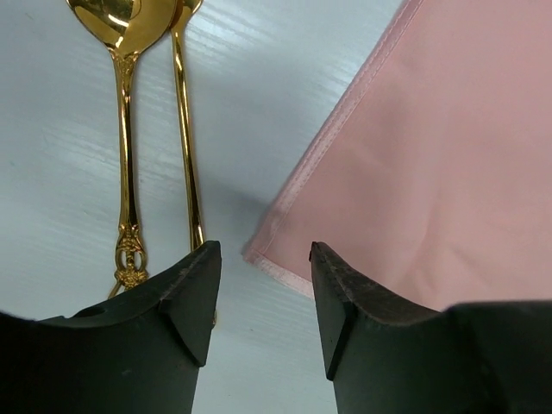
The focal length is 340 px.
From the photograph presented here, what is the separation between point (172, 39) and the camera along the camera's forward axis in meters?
0.138

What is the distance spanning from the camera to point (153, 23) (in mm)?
128

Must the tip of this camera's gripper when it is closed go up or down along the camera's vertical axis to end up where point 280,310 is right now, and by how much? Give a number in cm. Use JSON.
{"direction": "down", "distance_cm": 4.0}

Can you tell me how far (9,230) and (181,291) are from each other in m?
0.117

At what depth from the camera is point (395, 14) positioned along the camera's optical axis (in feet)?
0.472

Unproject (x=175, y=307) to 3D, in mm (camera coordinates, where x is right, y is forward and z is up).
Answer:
(-29, 96, -27)

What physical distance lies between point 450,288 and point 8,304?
246 mm

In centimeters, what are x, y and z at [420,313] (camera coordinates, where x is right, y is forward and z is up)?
(3.0, 7.2, -2.2)

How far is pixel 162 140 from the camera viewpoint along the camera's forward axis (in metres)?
0.153

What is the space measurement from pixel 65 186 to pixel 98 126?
3.4 cm

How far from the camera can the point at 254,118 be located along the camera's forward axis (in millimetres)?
154

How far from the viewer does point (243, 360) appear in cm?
20.4

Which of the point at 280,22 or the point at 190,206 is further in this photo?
the point at 190,206

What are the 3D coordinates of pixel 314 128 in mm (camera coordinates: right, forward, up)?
(17, 159, 39)

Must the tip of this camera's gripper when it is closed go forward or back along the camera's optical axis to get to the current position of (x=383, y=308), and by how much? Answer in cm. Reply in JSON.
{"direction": "back", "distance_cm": 7.3}

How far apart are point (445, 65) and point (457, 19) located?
0.062 feet

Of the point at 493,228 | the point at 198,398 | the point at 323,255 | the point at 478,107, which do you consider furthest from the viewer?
the point at 198,398

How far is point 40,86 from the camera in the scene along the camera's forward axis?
140 mm

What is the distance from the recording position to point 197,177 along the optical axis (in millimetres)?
161

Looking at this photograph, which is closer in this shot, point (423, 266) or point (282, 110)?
point (282, 110)

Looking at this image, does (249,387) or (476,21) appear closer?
(476,21)

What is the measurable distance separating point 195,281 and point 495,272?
17.9cm

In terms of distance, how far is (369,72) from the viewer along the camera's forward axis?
152mm

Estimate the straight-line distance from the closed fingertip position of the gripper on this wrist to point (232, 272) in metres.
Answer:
0.041

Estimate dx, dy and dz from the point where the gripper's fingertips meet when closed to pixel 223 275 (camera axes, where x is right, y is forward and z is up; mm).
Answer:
(-24, 33, -18)

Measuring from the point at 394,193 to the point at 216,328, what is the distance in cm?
12.3

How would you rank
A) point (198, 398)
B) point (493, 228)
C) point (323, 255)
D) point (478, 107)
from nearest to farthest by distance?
point (323, 255), point (478, 107), point (493, 228), point (198, 398)
